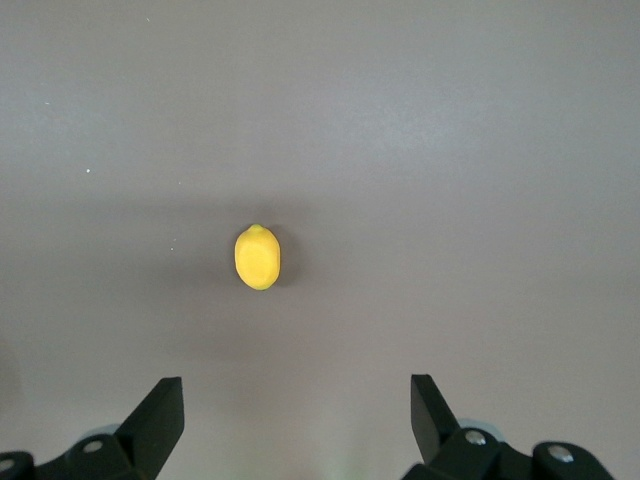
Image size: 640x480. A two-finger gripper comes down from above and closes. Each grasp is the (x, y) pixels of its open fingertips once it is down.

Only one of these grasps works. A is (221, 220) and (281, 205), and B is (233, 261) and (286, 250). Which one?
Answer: B

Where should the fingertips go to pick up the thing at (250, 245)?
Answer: [[231, 255], [287, 256]]

